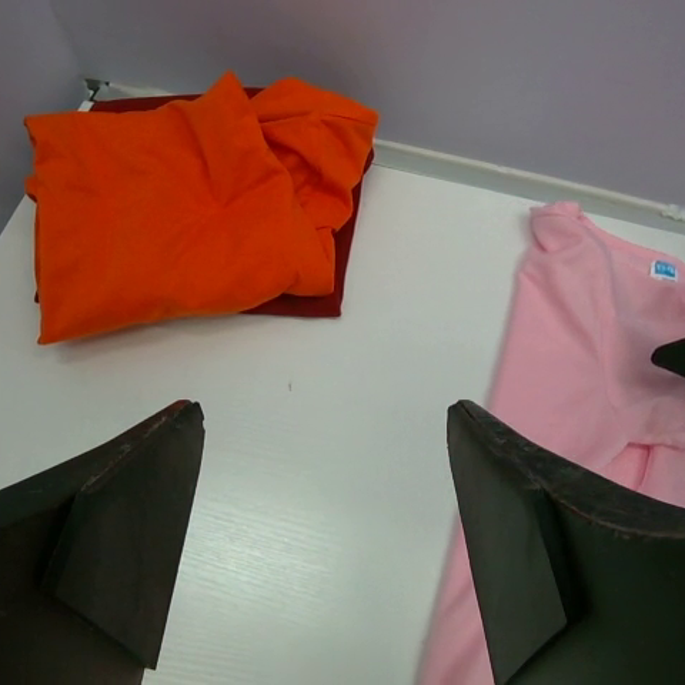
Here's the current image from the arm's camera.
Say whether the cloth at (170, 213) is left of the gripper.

yep

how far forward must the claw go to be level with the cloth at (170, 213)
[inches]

10.7 in along the approach axis.

